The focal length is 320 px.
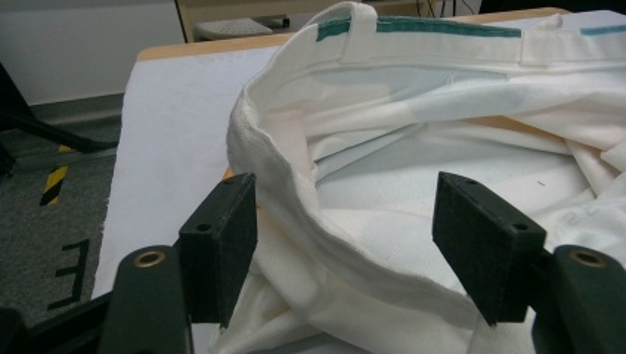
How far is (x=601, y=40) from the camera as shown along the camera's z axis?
9.64 inches

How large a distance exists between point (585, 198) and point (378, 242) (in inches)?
6.61

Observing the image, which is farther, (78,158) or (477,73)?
(78,158)

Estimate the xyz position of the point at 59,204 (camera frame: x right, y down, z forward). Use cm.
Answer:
(-81.3, 9.1, 102.3)

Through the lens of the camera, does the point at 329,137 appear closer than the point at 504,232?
No

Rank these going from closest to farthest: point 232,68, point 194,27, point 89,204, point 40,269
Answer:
point 232,68 < point 40,269 < point 89,204 < point 194,27

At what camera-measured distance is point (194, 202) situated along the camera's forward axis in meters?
0.229

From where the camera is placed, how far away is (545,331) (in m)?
0.063

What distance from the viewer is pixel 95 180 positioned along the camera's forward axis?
3.611 feet

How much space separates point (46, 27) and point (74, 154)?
443mm

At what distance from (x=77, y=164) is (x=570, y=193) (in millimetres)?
1391

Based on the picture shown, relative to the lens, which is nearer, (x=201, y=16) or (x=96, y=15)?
(x=96, y=15)

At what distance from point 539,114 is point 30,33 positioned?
1.493m

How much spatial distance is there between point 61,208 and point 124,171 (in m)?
1.006

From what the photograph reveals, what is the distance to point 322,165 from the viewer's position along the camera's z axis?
237 millimetres

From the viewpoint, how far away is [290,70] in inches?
7.33

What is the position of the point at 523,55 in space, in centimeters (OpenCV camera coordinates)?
(16.8, -9.6, 25.2)

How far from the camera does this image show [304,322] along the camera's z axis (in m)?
0.159

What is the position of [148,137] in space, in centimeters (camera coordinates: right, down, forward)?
(-14.5, -3.4, 28.2)

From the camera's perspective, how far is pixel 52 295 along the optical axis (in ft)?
2.655

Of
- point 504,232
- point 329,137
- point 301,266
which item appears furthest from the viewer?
point 329,137

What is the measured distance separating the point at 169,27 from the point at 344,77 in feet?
4.106

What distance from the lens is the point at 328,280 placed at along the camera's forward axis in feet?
0.480
